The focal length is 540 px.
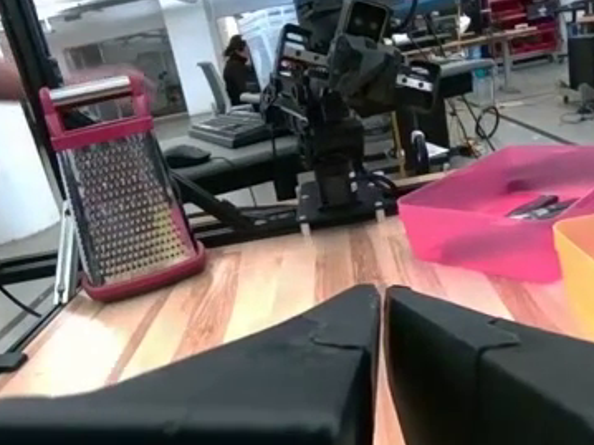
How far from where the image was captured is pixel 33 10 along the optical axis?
734 mm

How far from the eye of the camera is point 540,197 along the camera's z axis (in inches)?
27.13

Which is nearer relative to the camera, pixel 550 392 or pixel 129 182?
pixel 550 392

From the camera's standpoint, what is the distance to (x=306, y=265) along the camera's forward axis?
0.658 m

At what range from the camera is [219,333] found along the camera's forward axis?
0.538 metres

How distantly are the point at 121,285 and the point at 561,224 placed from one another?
1.624ft

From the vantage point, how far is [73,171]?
64.7cm

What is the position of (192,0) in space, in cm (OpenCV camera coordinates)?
(-96.3, -206.3, 501.6)

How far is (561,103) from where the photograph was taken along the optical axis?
5335mm

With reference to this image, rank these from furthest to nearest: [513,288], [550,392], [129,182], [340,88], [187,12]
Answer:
1. [187,12]
2. [129,182]
3. [340,88]
4. [513,288]
5. [550,392]

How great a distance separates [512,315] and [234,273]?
35.2 cm

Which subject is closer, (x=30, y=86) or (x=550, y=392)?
(x=550, y=392)

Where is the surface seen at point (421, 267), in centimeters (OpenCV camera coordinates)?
(13.7, 4.9, 58.5)

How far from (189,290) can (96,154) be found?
0.640ft

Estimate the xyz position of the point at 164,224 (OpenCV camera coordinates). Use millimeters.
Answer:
(-165, 2, 682)

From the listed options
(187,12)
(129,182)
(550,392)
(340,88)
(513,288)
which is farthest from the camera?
(187,12)

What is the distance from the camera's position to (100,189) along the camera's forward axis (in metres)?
0.658

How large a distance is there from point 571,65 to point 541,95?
0.445 metres

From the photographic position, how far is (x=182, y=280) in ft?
2.282

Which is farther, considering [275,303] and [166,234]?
[166,234]

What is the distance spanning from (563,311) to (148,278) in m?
0.467

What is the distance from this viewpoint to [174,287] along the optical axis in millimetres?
683

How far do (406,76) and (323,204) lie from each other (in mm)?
252
